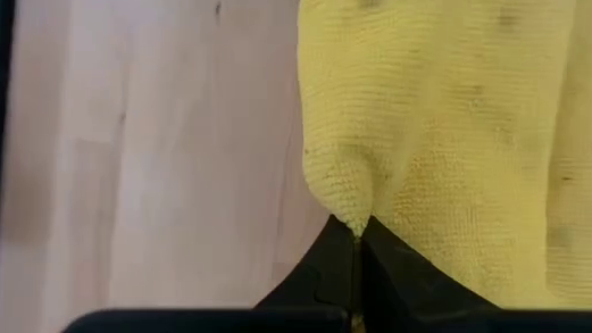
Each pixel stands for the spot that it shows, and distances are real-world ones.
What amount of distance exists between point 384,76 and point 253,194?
0.092m

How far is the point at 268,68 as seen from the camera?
16.9 cm

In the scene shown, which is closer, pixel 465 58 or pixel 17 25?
pixel 465 58

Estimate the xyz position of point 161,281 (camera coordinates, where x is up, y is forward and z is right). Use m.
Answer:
(-0.058, 0.189, -0.067)

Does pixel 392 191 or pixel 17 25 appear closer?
pixel 392 191

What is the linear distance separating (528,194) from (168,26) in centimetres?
17.6

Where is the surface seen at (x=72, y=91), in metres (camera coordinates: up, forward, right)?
(0.041, 0.215, -0.124)

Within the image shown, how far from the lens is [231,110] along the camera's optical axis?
0.176m

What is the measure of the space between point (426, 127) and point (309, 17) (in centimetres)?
4.6

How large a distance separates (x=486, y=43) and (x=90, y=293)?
223 mm

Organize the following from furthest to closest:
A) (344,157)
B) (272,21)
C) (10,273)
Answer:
(10,273) → (272,21) → (344,157)

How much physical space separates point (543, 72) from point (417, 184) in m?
0.053

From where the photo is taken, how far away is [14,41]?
234 millimetres

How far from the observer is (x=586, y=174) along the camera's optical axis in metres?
0.111

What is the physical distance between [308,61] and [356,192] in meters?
0.039

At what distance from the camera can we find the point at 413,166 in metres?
0.105

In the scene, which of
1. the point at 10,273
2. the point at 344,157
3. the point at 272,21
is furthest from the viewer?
the point at 10,273

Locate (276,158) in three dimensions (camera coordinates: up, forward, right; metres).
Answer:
(0.003, 0.167, -0.008)

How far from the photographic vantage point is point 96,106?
0.208 m

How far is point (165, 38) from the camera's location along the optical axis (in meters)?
0.191

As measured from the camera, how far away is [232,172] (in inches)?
6.89

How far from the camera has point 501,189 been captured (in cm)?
10.5

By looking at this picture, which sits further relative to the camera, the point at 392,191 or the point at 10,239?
the point at 10,239
